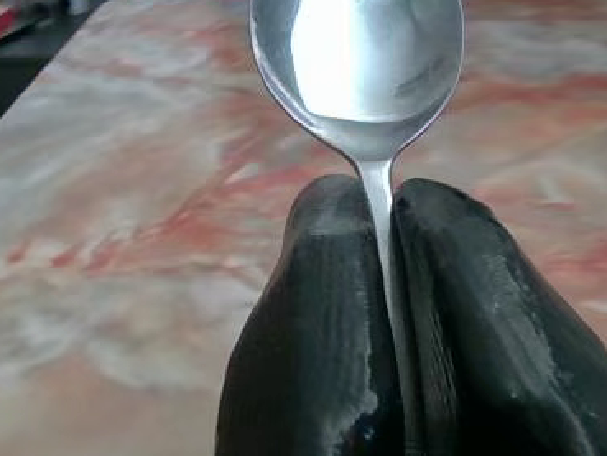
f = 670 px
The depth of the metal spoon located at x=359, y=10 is 11.9 cm.
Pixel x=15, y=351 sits 26.0 cm from the camera.
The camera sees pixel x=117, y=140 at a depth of 42.9 cm.
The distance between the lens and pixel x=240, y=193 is 36.6 cm.
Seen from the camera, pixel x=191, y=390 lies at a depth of 24.2 cm.
